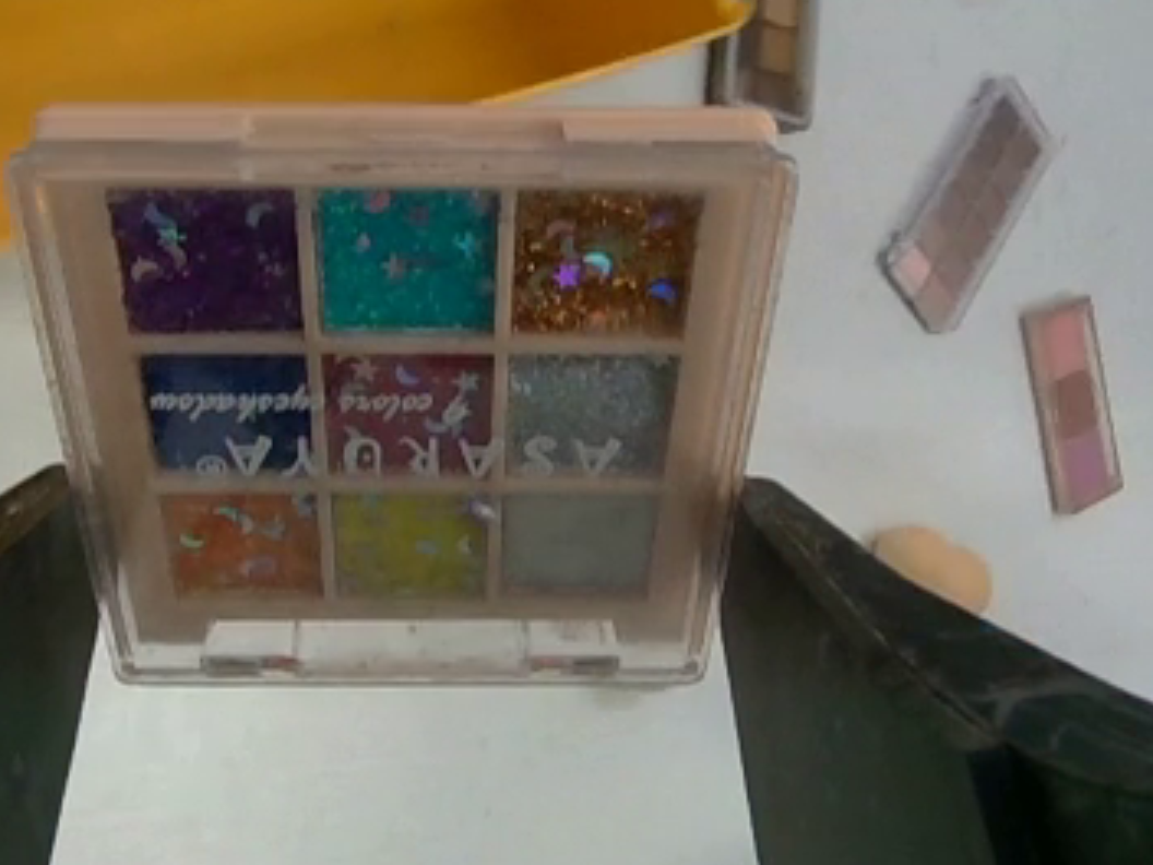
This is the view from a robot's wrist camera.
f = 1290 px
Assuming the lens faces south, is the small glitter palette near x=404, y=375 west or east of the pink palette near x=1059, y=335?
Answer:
east
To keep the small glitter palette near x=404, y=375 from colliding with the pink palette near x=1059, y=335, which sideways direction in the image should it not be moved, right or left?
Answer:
right
